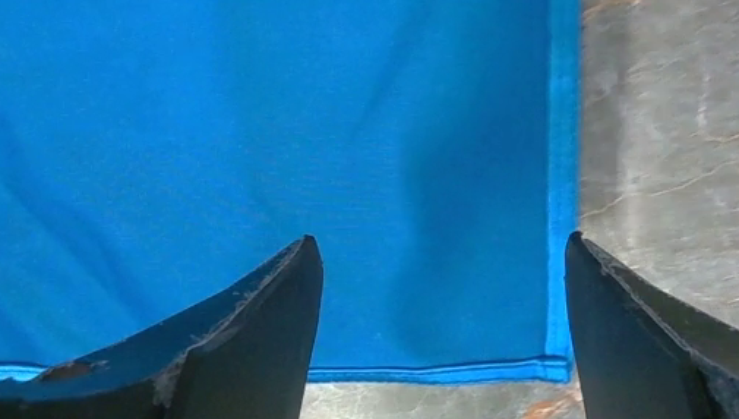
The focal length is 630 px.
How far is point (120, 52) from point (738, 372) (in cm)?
19.0

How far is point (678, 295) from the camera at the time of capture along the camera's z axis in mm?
191

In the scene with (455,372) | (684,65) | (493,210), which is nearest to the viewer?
(684,65)

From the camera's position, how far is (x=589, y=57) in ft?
0.570

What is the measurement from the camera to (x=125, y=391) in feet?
0.217

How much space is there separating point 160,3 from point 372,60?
6.6cm

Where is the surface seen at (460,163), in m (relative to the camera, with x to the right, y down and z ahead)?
(0.028, -0.014, 0.192)

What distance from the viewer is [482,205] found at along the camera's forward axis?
0.639ft

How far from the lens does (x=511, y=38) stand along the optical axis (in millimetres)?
177

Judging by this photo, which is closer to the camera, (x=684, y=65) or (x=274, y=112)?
(x=684, y=65)

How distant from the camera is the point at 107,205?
22.1cm

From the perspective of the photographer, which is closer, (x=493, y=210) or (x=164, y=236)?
(x=493, y=210)

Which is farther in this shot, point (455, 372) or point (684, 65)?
point (455, 372)

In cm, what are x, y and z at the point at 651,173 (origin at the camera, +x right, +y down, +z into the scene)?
(8.5, -1.1, 18.1)

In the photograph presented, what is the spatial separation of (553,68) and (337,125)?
0.221 feet

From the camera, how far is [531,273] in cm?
19.9

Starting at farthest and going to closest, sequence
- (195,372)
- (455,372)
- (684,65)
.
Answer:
1. (455,372)
2. (684,65)
3. (195,372)

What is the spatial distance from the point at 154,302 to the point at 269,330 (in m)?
0.135

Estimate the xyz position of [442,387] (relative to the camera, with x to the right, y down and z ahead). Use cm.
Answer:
(2.6, 6.1, 22.0)

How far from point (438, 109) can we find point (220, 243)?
3.37 inches

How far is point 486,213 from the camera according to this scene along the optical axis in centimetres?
19.6

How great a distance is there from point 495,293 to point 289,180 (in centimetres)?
7.5

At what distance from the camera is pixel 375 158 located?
0.647 feet
